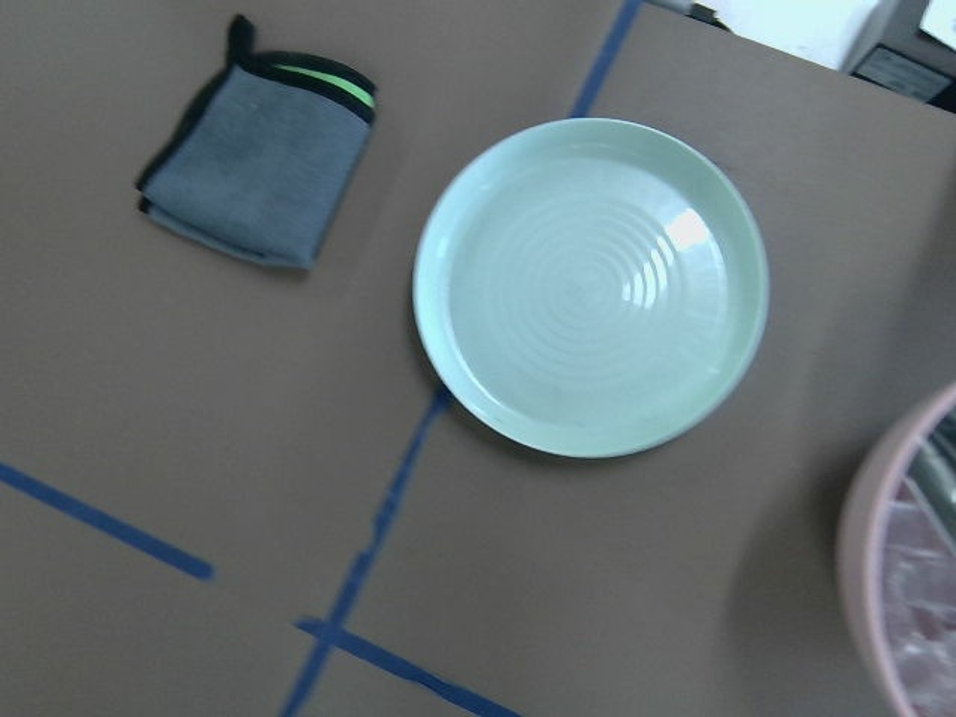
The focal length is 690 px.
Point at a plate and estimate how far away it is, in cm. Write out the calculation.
Location: (589, 287)
Endpoints: (414, 287), (767, 287)
Size in pixels = 767 - 414 = 353 px
True size: about 19.2 cm
Distance from the camera = focal length * true size / size in pixels = 690 * 19.2 / 353 = 37.5 cm
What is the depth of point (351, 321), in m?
0.392
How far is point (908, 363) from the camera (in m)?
0.376
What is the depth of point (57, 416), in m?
0.392
